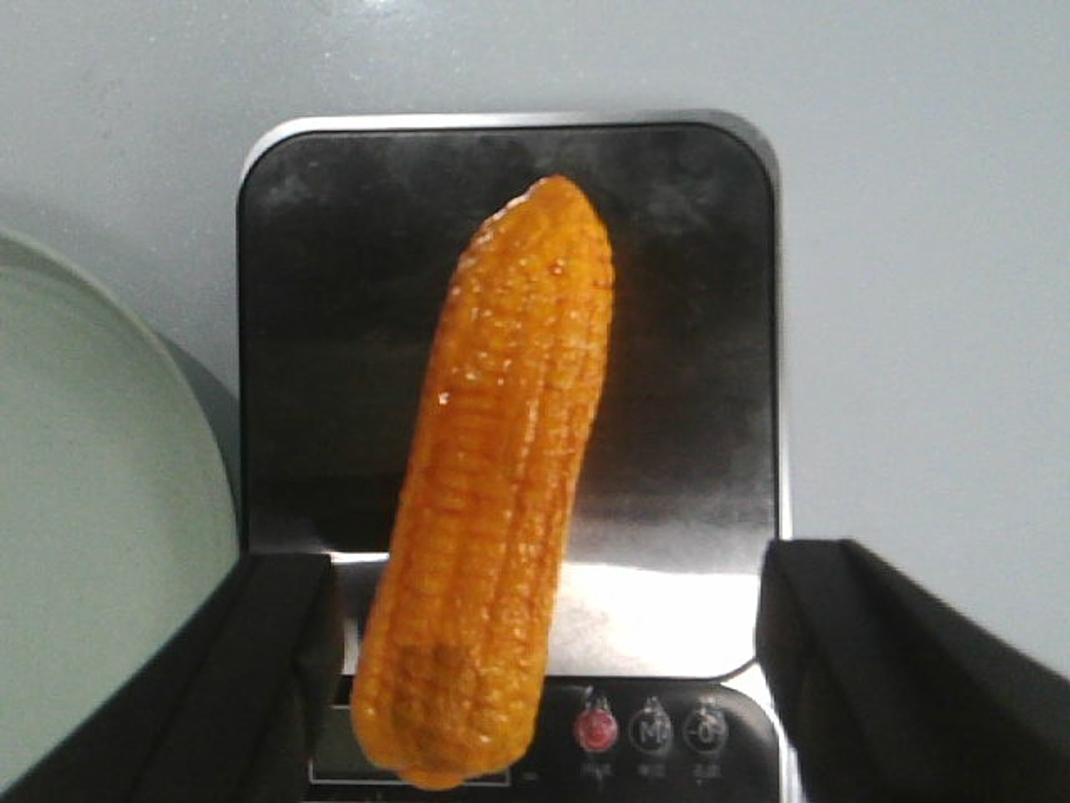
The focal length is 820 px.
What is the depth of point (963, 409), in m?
0.239
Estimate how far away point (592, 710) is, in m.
0.220
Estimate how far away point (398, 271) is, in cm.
21.0
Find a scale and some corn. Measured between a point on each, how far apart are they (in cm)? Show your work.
Scale: at (704, 337), depth ~ 20.6 cm
Corn: at (492, 504), depth ~ 17.1 cm
Difference across the image ~ 6.3 cm
Depth difference = 20.6 - 17.1 = 3.5 cm
Distance = sqrt(difference across the image**2 + depth difference**2) = sqrt(6.3**2 + 3.5**2) = 7.2 cm
